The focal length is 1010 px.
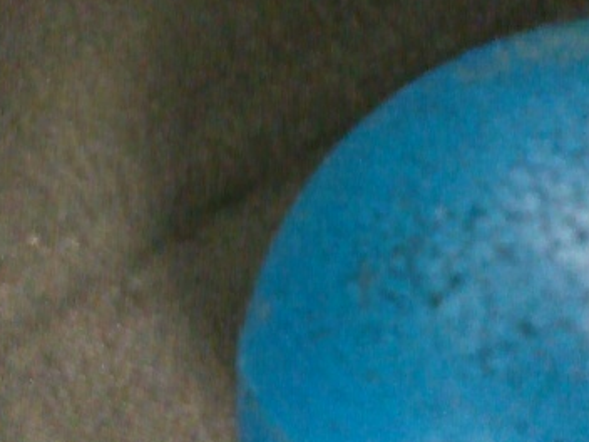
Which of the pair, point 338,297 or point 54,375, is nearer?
point 338,297

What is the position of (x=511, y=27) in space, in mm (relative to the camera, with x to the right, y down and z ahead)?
(24, -21, 112)

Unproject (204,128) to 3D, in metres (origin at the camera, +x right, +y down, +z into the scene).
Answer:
(-0.010, -0.010, 0.113)

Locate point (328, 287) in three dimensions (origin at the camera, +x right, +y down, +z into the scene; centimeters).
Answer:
(0.2, 0.4, 6.6)

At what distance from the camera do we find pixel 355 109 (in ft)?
0.369

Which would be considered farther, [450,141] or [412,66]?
[412,66]

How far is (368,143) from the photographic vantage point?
7.2 cm

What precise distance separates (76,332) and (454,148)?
0.205ft

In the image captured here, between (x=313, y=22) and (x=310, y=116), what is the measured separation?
0.034 ft

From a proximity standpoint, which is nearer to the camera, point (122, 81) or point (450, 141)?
point (450, 141)

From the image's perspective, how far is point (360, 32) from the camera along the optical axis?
0.112 metres

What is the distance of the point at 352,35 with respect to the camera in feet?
0.369

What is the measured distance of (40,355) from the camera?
0.374ft

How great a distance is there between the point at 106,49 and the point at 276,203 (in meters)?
0.026

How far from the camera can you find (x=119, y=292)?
0.373ft

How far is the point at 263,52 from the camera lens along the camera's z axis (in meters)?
0.113

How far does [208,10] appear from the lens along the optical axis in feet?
0.370

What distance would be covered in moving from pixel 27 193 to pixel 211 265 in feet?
0.073

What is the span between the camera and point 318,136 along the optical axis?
0.113 metres
